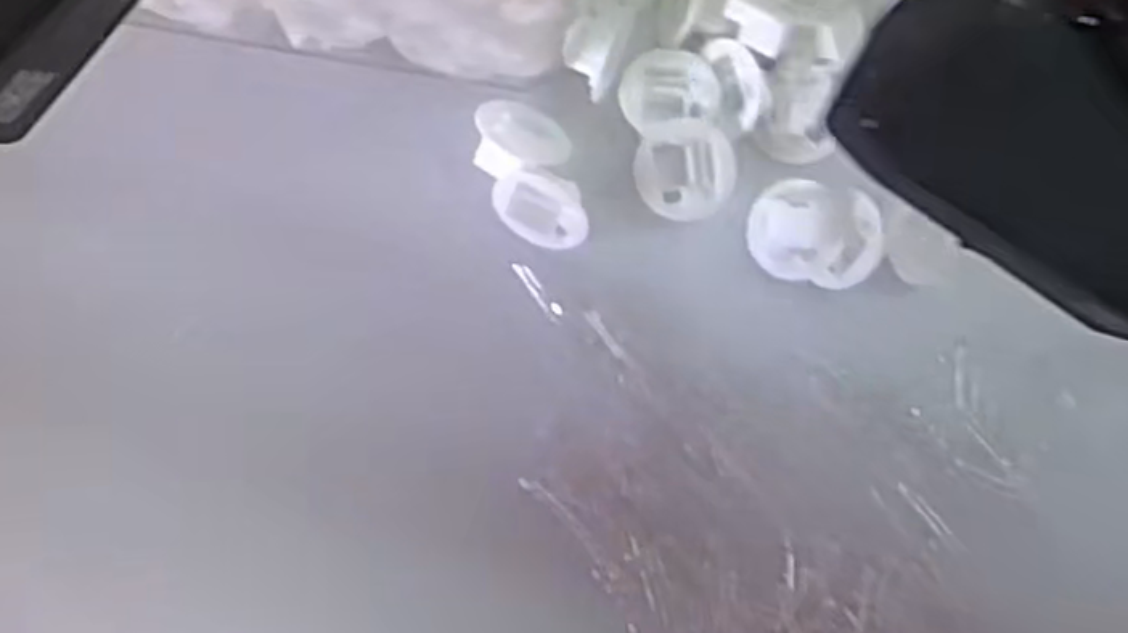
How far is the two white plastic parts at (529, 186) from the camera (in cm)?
38.3
